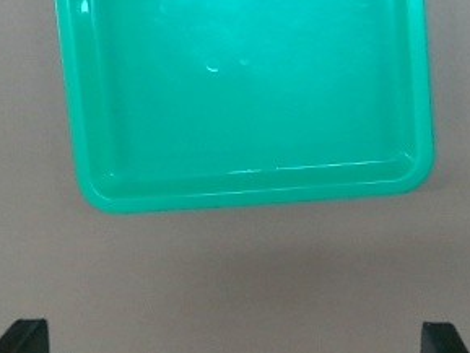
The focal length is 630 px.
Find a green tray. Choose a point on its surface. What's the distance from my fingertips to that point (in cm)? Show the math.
Where the fingertips would meet: pixel (237, 336), depth ~ 16.4 cm
Green tray: pixel (244, 49), depth ~ 59.6 cm
Forward = object depth - fingertip depth = 59.6 - 16.4 = 43.2 cm
Right of the fingertips ~ -2.0 cm
Down from the fingertips ~ -10.8 cm
Straight-line distance = sqrt(forward**2 + right**2 + down**2) = sqrt(43.2**2 + (-2.0)**2 + (-10.8)**2) = 44.6 cm
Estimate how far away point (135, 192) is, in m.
0.60
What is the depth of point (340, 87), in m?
0.59
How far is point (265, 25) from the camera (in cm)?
59.2
